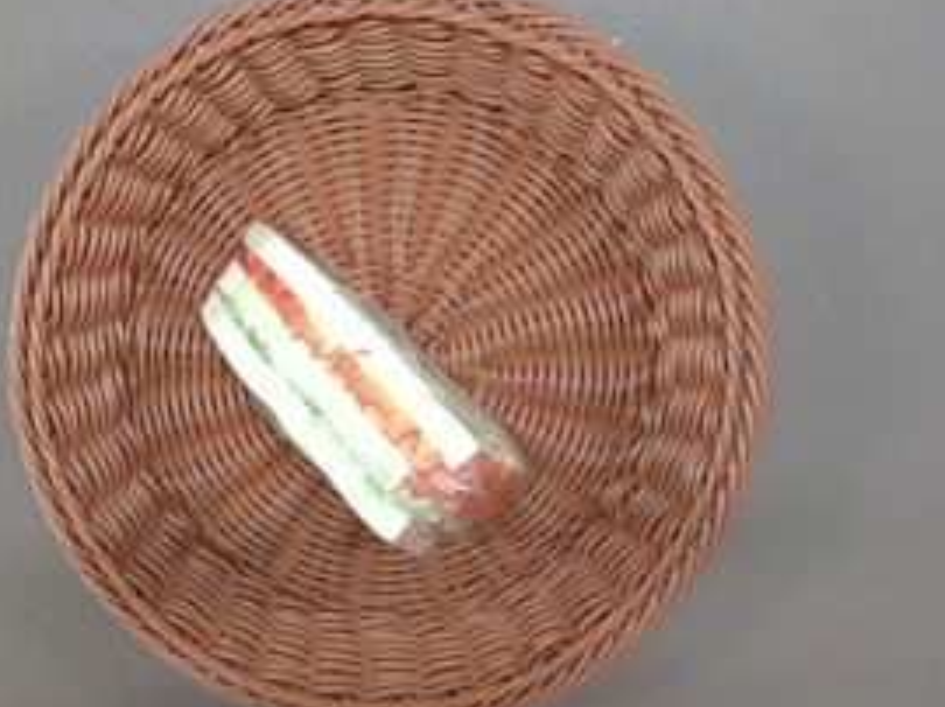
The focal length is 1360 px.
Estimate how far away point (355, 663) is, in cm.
57.5
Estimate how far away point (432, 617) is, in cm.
58.5
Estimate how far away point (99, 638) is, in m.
0.612
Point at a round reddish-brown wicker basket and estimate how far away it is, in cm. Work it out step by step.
Pixel: (162, 558)
Edges: (120, 621), (657, 84)
Span in the image = √((657 - 120)² + (621 - 84)²) = 759 px
Actual span ≈ 29.3 cm
Depth = focal length · actual span / span in the image = 1360 · 29.3 / 759 = 52.5 cm
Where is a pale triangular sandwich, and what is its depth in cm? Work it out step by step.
Pixel: (362, 390)
Edges: (295, 446), (404, 337)
Span in the image = √((404 - 295)² + (446 - 337)²) = 154 px
Actual span ≈ 5.5 cm
Depth = focal length · actual span / span in the image = 1360 · 5.5 / 154 = 48.6 cm
